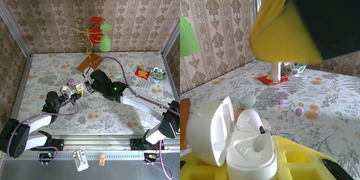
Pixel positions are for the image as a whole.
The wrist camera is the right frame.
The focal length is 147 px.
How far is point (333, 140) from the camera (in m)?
0.324
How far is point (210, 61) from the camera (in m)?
0.658
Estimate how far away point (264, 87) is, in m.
0.569
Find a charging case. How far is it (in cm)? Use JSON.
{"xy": [249, 150], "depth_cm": 6.1}
